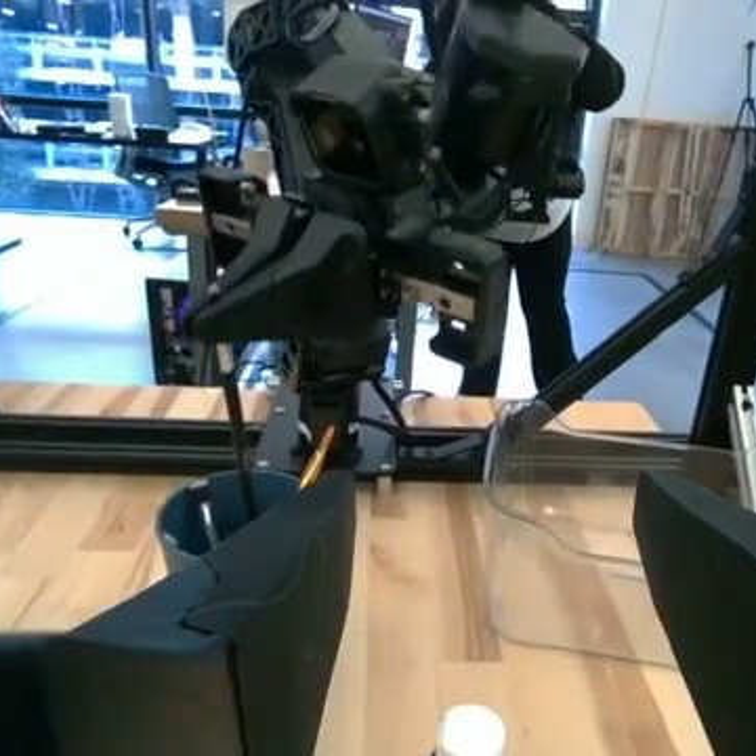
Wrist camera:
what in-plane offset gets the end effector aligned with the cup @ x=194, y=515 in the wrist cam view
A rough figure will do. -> left 15 centimetres, then down 14 centimetres
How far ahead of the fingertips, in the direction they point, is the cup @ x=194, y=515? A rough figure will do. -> 23 centimetres
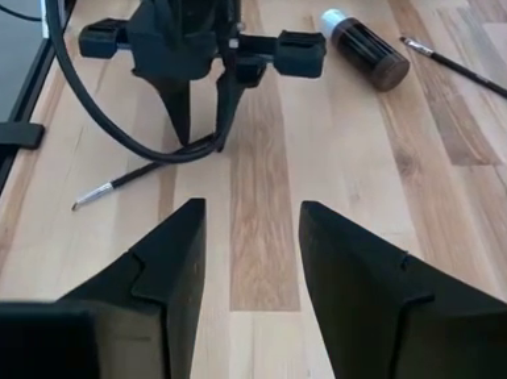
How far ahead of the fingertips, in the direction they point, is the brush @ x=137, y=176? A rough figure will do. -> 22 centimetres
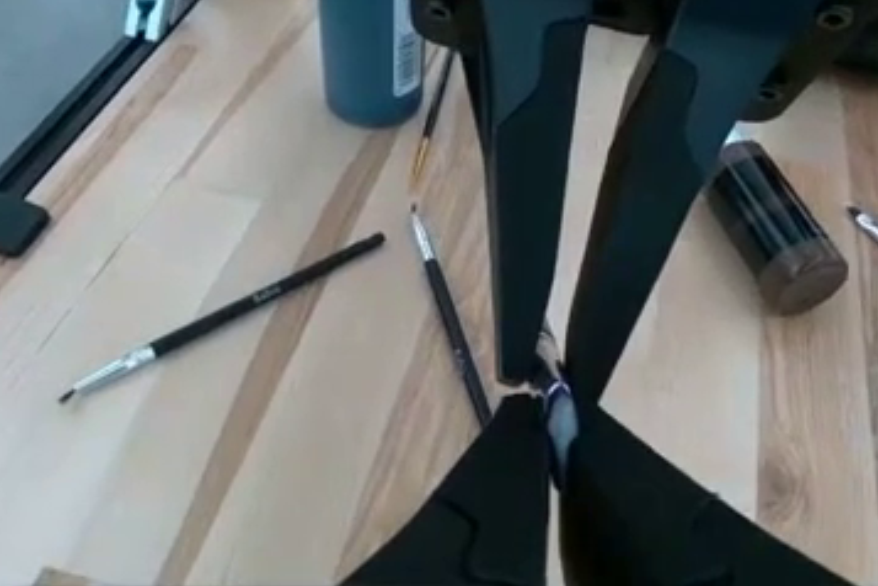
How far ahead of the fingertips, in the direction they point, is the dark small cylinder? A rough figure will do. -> 22 centimetres
